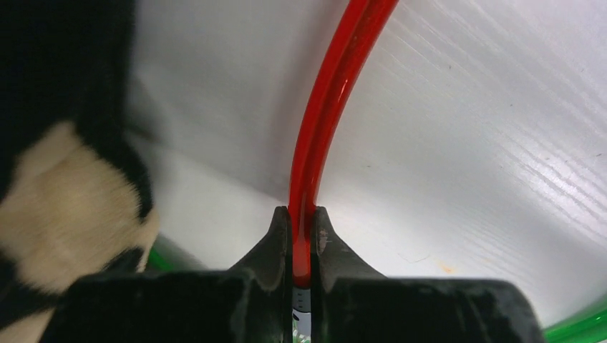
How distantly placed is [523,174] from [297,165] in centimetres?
10.1

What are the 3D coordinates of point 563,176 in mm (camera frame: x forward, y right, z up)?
(135, 112, -2)

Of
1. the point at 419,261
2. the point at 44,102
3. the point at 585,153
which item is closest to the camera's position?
the point at 44,102

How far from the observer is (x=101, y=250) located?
11.3cm

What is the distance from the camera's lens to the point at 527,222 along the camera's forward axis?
0.15m

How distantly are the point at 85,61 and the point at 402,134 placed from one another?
110 millimetres

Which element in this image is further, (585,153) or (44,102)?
(585,153)

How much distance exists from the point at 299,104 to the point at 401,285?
0.339 feet

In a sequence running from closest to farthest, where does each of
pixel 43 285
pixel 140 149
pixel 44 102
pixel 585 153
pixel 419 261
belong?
pixel 44 102 → pixel 43 285 → pixel 585 153 → pixel 140 149 → pixel 419 261

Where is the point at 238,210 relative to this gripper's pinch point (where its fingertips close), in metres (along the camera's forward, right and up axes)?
(0.020, -0.036, -0.002)

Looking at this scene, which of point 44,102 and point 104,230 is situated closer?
point 44,102

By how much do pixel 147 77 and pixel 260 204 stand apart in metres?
0.08

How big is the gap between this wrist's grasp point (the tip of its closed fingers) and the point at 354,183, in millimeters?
28

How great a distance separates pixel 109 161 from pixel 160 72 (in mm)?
42

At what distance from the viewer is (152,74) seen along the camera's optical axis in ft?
0.41

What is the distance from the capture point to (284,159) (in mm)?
146

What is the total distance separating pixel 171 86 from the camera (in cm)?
12.9

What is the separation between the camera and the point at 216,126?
0.14m

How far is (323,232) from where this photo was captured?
10.5 centimetres

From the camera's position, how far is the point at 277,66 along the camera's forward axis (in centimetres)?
11.9

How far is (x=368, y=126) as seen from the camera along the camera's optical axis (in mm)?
130

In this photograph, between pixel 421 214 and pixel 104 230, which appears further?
pixel 421 214

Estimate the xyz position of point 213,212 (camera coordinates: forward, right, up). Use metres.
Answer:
(0.173, -0.053, -0.022)

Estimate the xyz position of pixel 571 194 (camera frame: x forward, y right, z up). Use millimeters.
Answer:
(140, 120, -10)

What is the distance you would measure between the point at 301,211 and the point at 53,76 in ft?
0.30

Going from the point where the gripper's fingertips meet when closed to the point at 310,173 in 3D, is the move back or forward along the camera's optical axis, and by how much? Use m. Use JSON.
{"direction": "back", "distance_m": 0.021}

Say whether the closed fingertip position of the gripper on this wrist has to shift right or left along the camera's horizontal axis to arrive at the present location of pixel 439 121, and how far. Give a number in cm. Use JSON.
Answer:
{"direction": "right", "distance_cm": 5.6}
